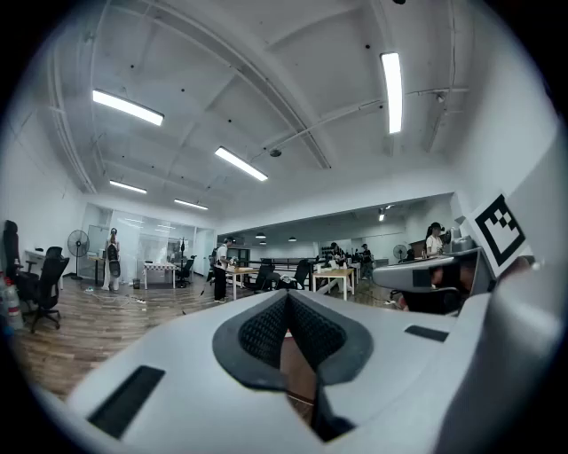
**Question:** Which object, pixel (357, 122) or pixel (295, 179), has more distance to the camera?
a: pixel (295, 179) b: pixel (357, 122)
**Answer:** a: pixel (295, 179)

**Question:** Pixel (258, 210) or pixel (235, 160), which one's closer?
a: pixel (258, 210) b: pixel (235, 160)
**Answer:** b: pixel (235, 160)

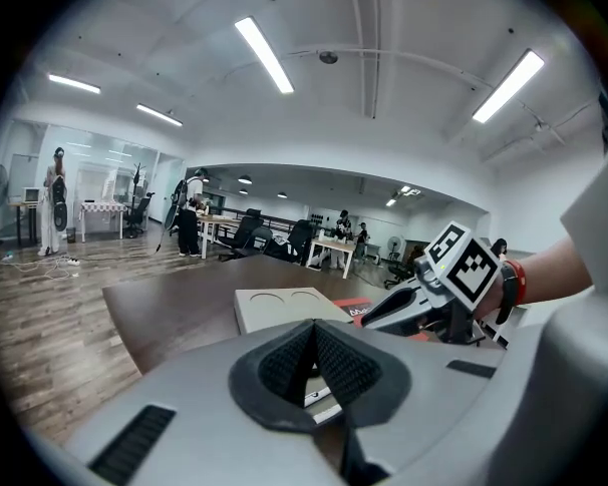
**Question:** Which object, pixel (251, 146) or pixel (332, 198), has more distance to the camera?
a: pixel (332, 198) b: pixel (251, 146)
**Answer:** a: pixel (332, 198)

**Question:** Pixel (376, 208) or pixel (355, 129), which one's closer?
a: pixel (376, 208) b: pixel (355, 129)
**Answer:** b: pixel (355, 129)

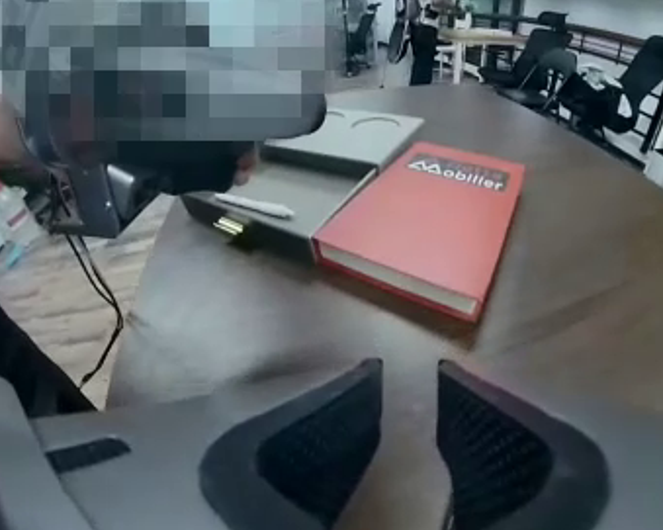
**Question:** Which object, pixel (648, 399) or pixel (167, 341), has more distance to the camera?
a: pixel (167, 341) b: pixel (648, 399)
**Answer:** a: pixel (167, 341)

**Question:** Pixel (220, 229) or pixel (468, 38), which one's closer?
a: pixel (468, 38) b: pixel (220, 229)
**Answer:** b: pixel (220, 229)

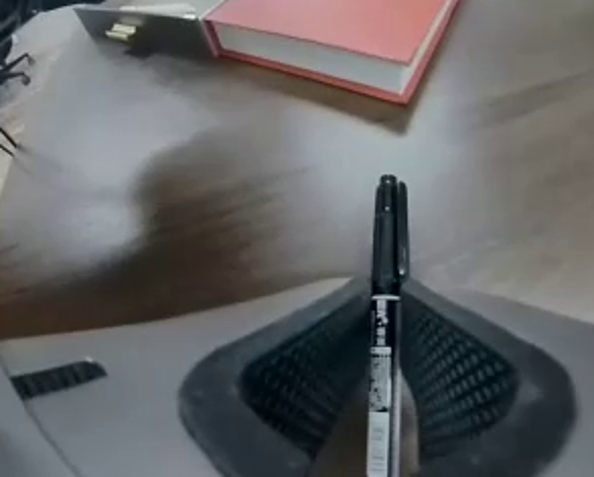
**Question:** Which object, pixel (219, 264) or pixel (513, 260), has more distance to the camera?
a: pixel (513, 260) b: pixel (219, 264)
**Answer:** b: pixel (219, 264)

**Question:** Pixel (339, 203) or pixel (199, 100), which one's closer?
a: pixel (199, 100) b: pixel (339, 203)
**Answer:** b: pixel (339, 203)

